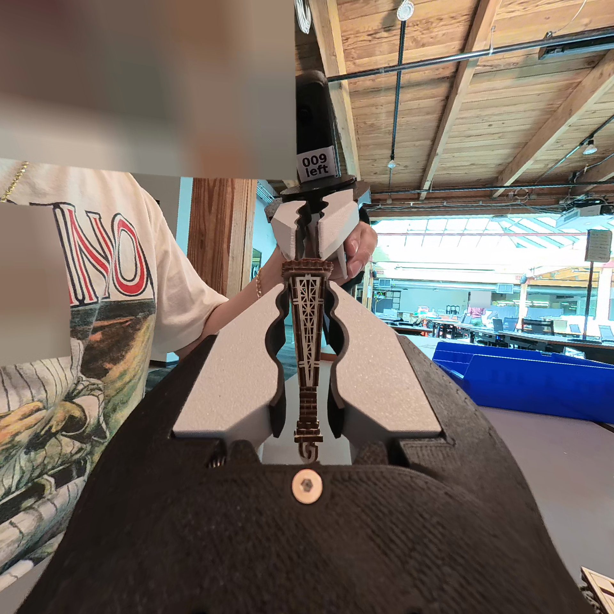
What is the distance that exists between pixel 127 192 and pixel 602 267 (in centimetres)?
719.8

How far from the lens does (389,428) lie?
0.06 meters

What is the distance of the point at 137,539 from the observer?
0.04 metres

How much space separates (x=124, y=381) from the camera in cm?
28.3

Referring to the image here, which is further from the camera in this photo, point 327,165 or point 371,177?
point 371,177

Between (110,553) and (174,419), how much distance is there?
0.087 feet

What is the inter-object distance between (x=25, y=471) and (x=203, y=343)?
0.24m

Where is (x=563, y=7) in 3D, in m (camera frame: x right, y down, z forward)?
(2.034, -2.371, 2.039)

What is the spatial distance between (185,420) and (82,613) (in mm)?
32

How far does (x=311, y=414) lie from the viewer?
13.3 centimetres

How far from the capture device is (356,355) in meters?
0.09

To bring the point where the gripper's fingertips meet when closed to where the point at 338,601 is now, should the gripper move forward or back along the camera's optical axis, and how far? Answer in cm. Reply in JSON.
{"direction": "back", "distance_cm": 11.5}

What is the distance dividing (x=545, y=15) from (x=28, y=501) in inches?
150.51

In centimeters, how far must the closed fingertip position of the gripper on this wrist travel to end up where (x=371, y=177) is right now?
540.4

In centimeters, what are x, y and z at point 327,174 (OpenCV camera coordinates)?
(2.1, -13.6, 26.4)

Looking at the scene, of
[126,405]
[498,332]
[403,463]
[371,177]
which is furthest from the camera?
[371,177]

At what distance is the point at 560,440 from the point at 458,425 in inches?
19.53

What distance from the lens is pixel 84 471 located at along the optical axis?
0.23m

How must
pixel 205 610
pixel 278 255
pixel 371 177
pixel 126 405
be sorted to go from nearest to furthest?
pixel 205 610 < pixel 126 405 < pixel 278 255 < pixel 371 177

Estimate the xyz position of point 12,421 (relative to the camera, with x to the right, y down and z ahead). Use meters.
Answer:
(-0.221, 0.086, 0.194)

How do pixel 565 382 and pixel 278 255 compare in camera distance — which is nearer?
pixel 278 255

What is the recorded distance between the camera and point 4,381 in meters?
0.19

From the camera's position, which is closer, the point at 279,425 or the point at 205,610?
the point at 205,610

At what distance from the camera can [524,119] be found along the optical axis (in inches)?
125.22

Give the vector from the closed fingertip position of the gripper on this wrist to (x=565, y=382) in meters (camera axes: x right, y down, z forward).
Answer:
(0.479, 0.154, 0.325)

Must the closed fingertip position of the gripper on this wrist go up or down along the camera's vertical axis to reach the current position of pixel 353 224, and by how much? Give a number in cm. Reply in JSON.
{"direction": "up", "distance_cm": 4.4}

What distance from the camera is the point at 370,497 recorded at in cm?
4.8
